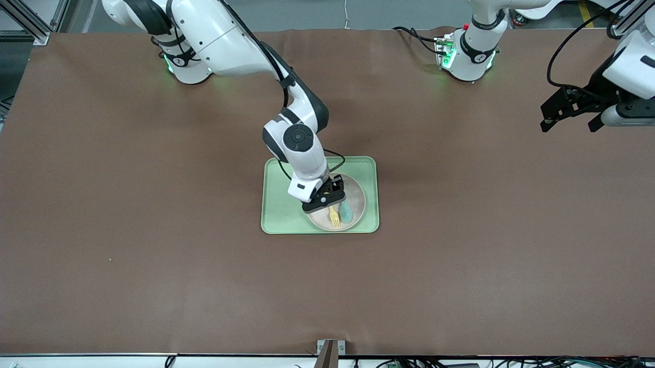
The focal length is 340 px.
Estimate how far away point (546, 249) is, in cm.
105.4
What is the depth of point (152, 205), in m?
1.135
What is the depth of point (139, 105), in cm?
127.5
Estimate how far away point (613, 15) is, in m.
2.418
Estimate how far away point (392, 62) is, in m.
1.327
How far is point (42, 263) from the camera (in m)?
1.064
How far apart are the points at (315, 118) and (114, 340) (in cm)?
87.1
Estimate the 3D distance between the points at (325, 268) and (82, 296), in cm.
74.7
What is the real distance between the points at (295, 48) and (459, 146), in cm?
73.8
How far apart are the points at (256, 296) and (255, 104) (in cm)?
68.9
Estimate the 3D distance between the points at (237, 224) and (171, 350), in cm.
40.3
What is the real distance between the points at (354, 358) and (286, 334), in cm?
21.0
